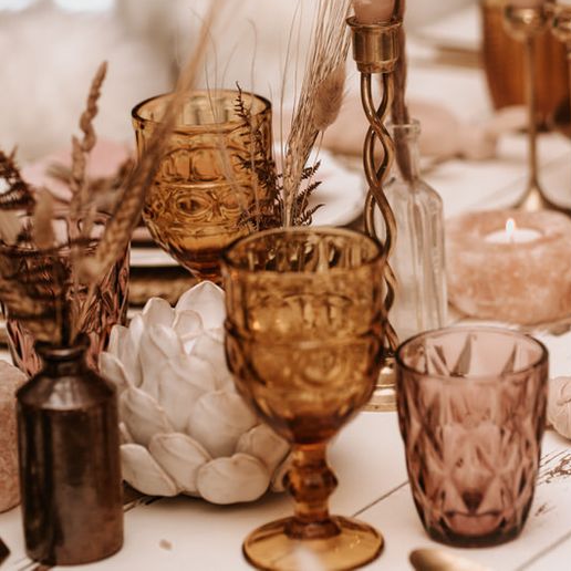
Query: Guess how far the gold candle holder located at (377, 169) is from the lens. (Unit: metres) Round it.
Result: 1.42 metres
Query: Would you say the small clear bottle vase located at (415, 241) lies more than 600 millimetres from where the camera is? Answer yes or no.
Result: yes
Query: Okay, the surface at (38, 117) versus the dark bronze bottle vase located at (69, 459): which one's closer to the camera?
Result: the dark bronze bottle vase located at (69, 459)
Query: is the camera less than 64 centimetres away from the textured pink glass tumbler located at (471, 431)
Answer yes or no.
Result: no
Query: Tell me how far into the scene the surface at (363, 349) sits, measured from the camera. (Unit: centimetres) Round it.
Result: 119 centimetres
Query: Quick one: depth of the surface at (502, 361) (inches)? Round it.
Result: 49 inches
